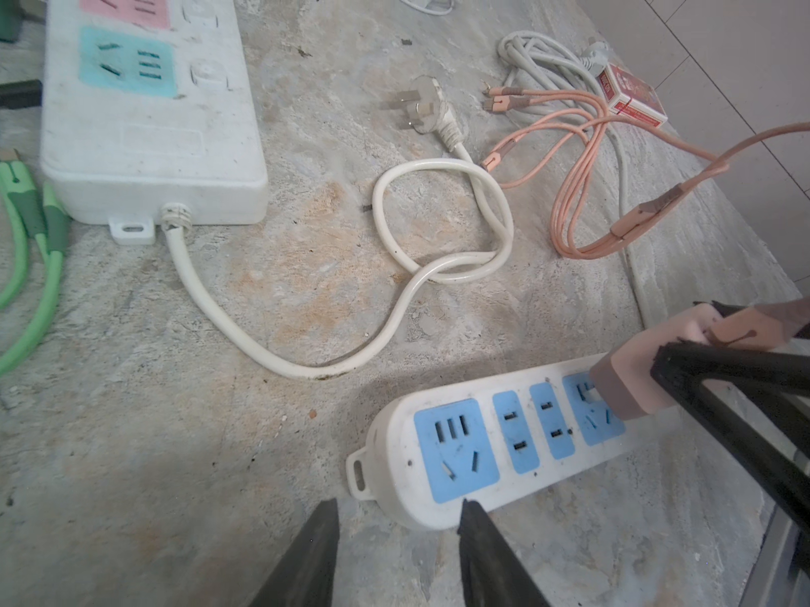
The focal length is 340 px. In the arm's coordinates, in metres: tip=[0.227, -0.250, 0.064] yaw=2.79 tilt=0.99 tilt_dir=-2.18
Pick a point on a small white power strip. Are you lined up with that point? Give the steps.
Small white power strip: at (454, 451)
Going straight down, the gripper lands at: (343, 517)
Gap right in the picture ≈ 0.039 m
Gap up in the picture ≈ 0.023 m
Picture right, in the arm's axes = (cos(yaw), sin(yaw)) = (cos(2.79), sin(2.79)) = (-0.939, 0.344)
Picture up, in the arm's axes = (-sin(yaw), cos(yaw)) = (-0.344, -0.939)
Move = gap right × picture right + gap up × picture up = 0.039 × (-0.939, 0.344) + 0.023 × (-0.344, -0.939) = (-0.045, -0.008) m
Target = tip + move = (0.227, -0.250) + (-0.045, -0.008) = (0.182, -0.258) m
Length of the move = √((-0.045)² + (-0.008)²) = 0.046 m
Lined up (within 0.02 m)? 0.046 ≥ 0.02, so no
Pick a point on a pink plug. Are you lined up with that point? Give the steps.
Pink plug: at (628, 378)
Going straight down, the gripper lands at: (343, 517)
Gap right in the picture ≈ 0.106 m
Gap up in the picture ≈ 0.048 m
Picture right, in the arm's axes = (cos(yaw), sin(yaw)) = (cos(2.79), sin(2.79)) = (-0.939, 0.344)
Picture up, in the arm's axes = (-sin(yaw), cos(yaw)) = (-0.344, -0.939)
Move = gap right × picture right + gap up × picture up = 0.106 × (-0.939, 0.344) + 0.048 × (-0.344, -0.939) = (-0.116, -0.009) m
Target = tip + move = (0.227, -0.250) + (-0.116, -0.009) = (0.111, -0.259) m
Length of the move = √((-0.116)² + (-0.009)²) = 0.116 m
Lined up (within 0.02 m)? 0.116 ≥ 0.02, so no
